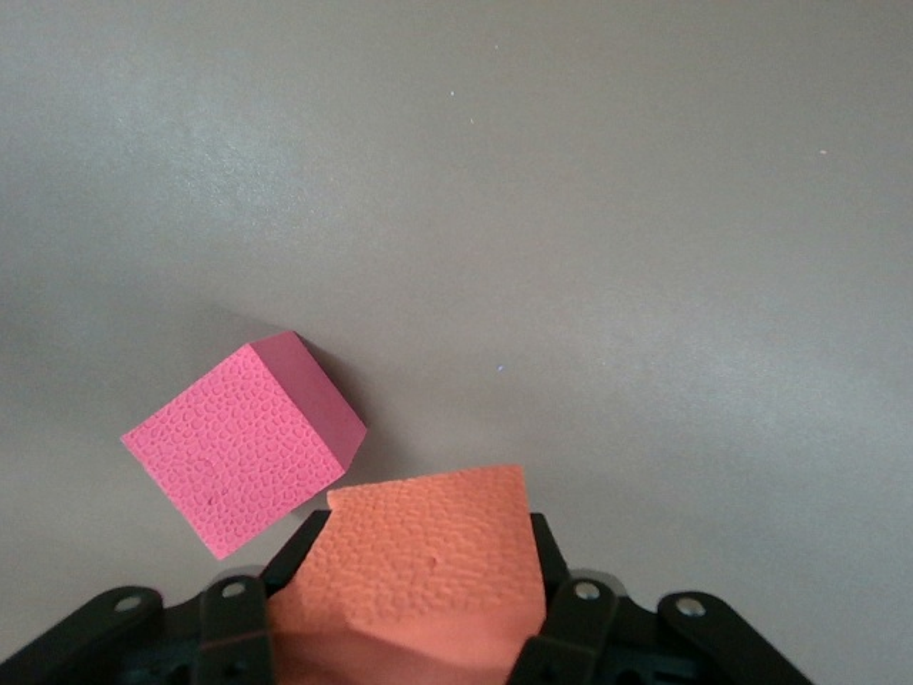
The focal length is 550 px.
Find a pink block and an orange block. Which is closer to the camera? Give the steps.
Pink block: at (240, 441), depth ≈ 20.2 cm
Orange block: at (427, 565), depth ≈ 11.5 cm
Depths: 11.5 < 20.2
Closer: orange block
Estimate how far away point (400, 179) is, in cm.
25.3
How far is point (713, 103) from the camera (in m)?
0.253
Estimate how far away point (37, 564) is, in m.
0.268
